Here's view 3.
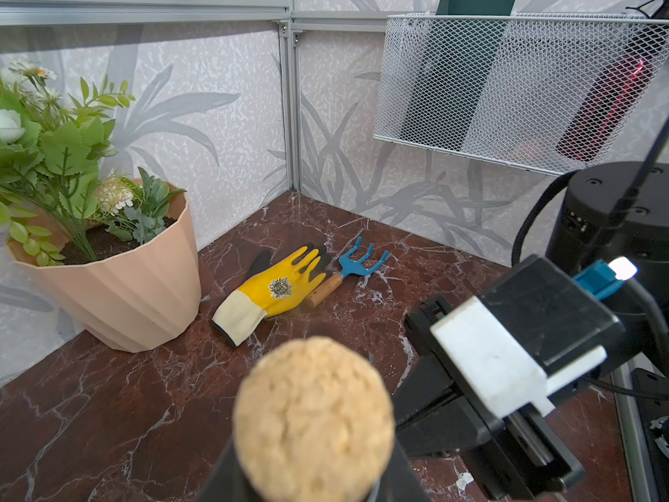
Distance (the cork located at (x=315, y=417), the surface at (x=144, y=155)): 0.544 meters.
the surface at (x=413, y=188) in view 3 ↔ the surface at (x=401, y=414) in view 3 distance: 0.604 meters.
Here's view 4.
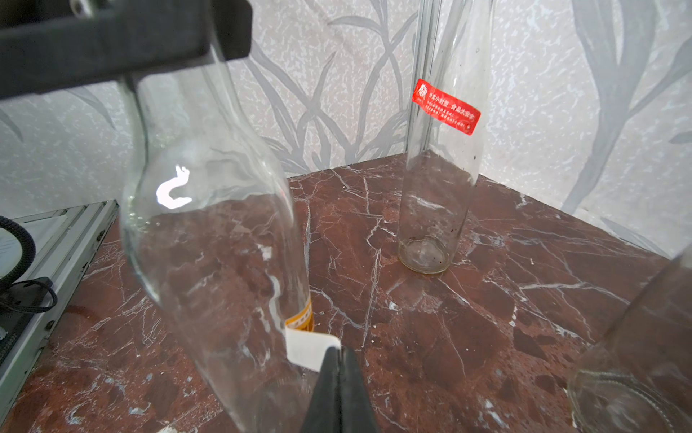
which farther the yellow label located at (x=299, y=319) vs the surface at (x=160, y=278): The yellow label located at (x=299, y=319).
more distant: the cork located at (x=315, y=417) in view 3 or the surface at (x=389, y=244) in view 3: The surface at (x=389, y=244) in view 3.
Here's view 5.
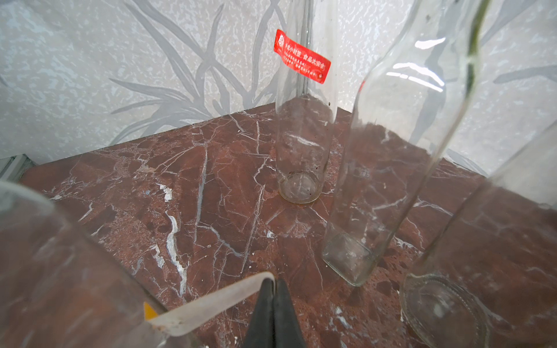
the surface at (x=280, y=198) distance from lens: 0.306 meters.
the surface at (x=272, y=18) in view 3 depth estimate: 0.565 meters.
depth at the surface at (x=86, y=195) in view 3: 0.316 meters.
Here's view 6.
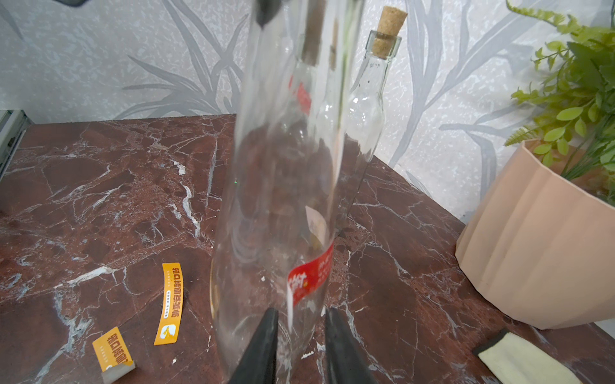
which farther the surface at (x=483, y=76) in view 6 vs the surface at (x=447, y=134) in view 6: The surface at (x=447, y=134) in view 6.
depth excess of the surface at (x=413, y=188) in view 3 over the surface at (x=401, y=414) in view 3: 0.538 meters.
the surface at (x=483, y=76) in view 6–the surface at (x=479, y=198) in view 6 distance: 0.217 meters.
